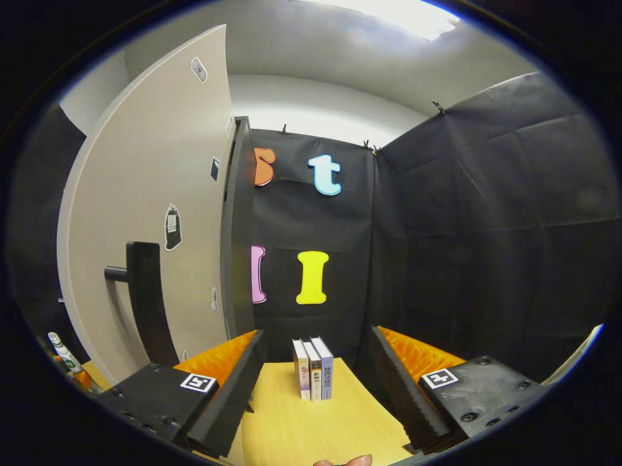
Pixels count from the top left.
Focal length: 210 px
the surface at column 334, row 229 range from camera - 108 centimetres
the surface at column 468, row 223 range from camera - 55 centimetres
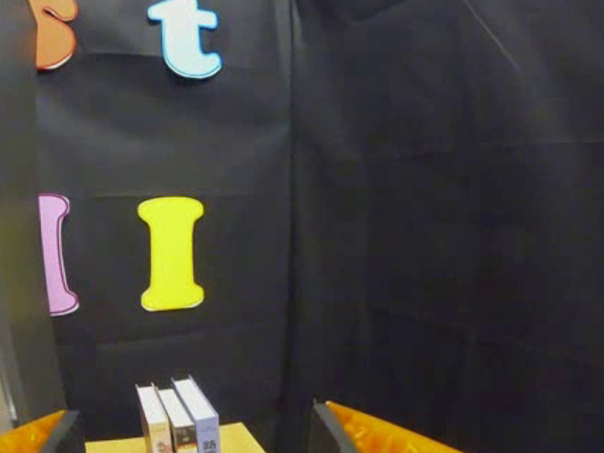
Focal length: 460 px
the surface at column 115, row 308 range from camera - 97 centimetres
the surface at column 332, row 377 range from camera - 106 centimetres
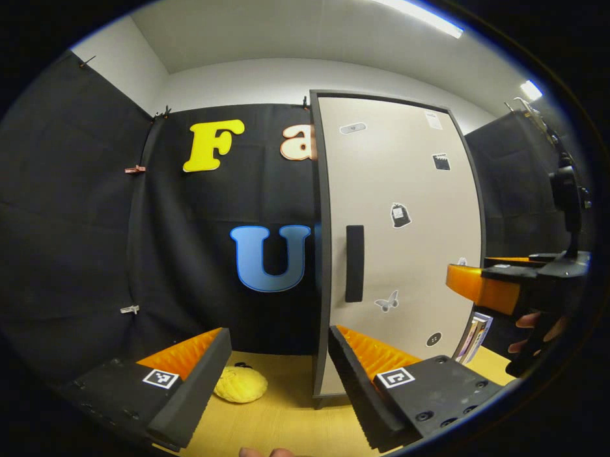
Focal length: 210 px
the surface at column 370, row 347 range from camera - 11 centimetres
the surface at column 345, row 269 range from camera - 34 centimetres
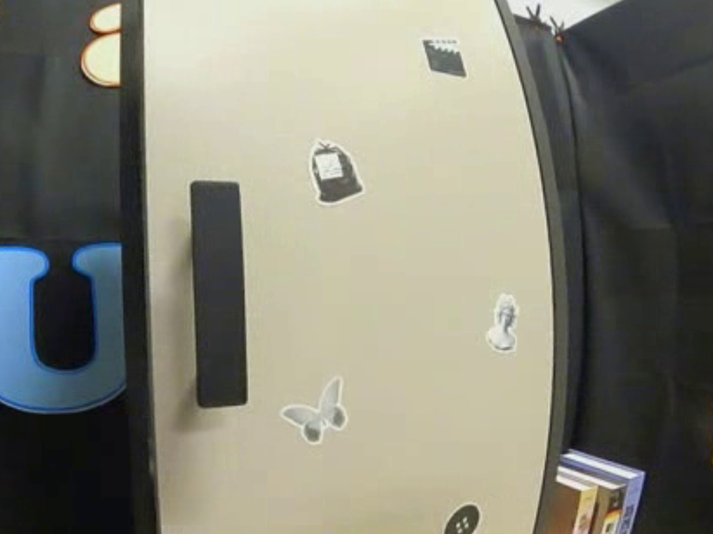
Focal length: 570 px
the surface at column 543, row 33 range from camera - 130 centimetres
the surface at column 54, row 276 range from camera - 77 centimetres
